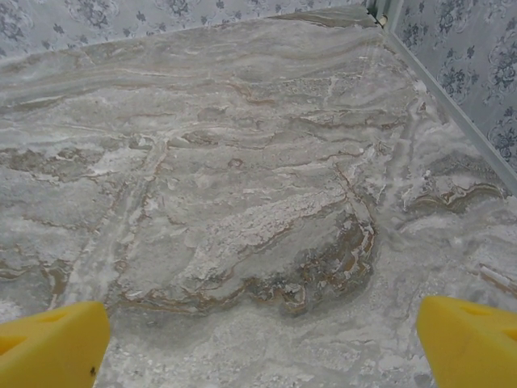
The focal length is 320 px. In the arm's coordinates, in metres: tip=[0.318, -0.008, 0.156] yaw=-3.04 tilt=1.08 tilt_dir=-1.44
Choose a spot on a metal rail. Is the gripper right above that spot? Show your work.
Metal rail: pixel (452, 113)
Going straight down, the gripper lands at: (275, 374)
Gap right in the image ≈ 0.199 m
Gap up in the image ≈ 0.236 m
Image right, in the arm's axes = (cos(yaw), sin(yaw)) = (cos(-3.04), sin(-3.04)) = (-0.995, -0.101)
Image up, in the arm's axes = (-sin(yaw), cos(yaw)) = (0.101, -0.995)
Move = gap right × image right + gap up × image up = 0.199 × (-0.995, -0.101) + 0.236 × (0.101, -0.995) = (-0.174, -0.255) m
Target = tip + move = (0.318, -0.008) + (-0.174, -0.255) = (0.144, -0.263) m
Length of the move = √((-0.174)² + (-0.255)²) = 0.309 m
Lined up (within 0.02 m)? 0.309 ≥ 0.02, so no
